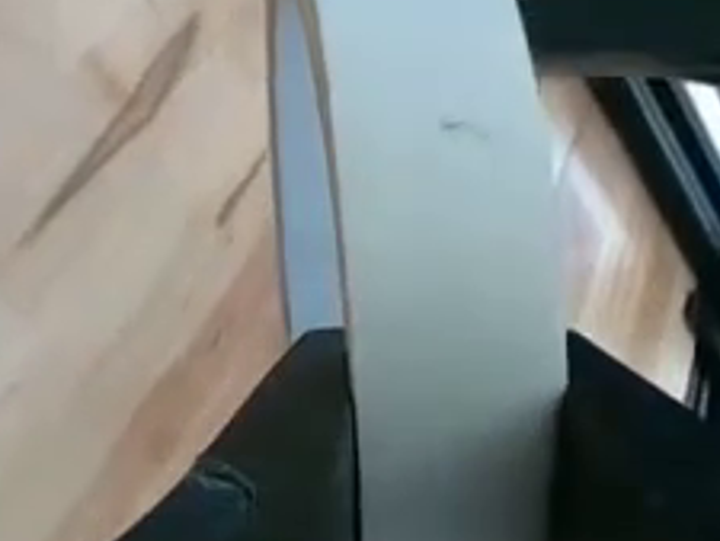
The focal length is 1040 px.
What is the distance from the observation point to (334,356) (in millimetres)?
97

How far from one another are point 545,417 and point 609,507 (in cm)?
1.3

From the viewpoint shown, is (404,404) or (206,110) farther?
(206,110)

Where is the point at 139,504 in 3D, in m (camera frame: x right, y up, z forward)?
(-0.052, -0.055, 0.248)

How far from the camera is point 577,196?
1.584 ft

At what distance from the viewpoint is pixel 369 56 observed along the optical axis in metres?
0.091

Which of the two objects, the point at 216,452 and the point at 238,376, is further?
the point at 238,376

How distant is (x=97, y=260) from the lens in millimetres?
254

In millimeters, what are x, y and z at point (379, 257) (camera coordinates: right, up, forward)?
(2, 1, 87)

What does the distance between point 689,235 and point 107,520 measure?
40.9cm

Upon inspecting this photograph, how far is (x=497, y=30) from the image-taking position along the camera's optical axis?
0.305ft

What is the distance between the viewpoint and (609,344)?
0.474 metres

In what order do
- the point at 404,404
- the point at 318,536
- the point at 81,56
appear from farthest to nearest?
the point at 81,56 > the point at 404,404 > the point at 318,536

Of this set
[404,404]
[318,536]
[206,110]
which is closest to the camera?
[318,536]

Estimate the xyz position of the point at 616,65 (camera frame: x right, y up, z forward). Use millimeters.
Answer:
(30, 24, 120)

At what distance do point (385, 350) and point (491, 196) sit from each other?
16mm

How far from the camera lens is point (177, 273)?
0.901 feet

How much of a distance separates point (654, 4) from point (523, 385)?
2.01 inches

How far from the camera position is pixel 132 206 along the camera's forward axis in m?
0.268

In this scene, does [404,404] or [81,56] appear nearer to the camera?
[404,404]

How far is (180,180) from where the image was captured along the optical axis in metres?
0.284

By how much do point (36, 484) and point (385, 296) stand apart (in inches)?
6.49

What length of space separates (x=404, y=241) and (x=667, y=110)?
52.1cm
